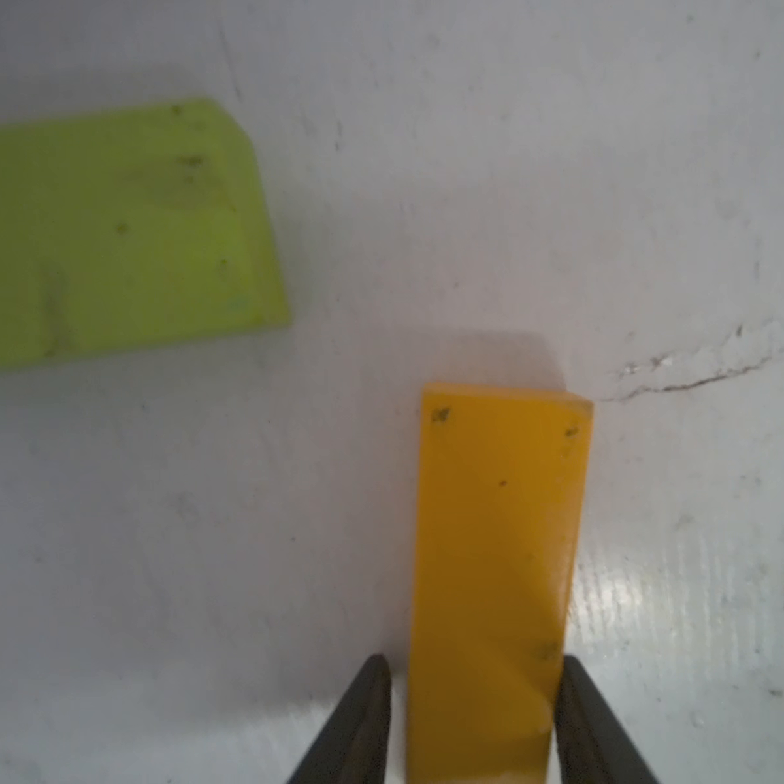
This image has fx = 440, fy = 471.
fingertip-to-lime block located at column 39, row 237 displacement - 5.7 cm left; 8.1 cm up; 0.3 cm forward
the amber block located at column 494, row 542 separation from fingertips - 3.8 cm
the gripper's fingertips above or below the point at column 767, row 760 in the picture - above
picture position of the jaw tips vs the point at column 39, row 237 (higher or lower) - lower
